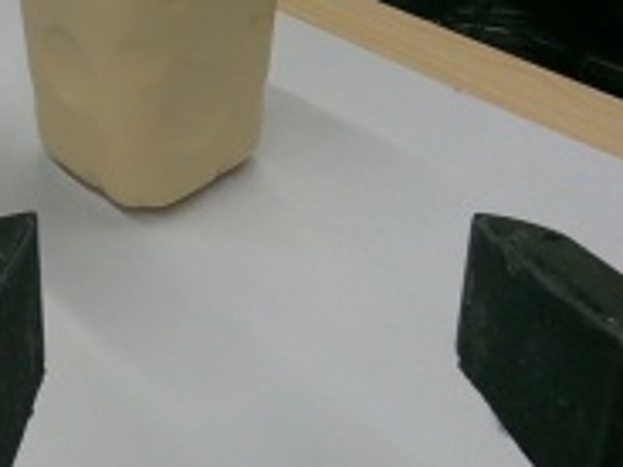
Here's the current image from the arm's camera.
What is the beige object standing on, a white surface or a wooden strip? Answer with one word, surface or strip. Surface
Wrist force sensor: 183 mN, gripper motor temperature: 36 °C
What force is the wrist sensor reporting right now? 183 mN
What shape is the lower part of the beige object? Blocky with rounded corners
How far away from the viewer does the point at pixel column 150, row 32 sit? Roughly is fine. The distance from the camera to the point at pixel column 150, row 32 comes out to 243 millimetres.
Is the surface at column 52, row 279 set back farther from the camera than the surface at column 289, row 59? Nope.
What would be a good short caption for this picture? Gripper approaching a beige object
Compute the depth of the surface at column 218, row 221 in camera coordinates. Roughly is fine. The estimated depth of the surface at column 218, row 221 from the camera is 309 millimetres.
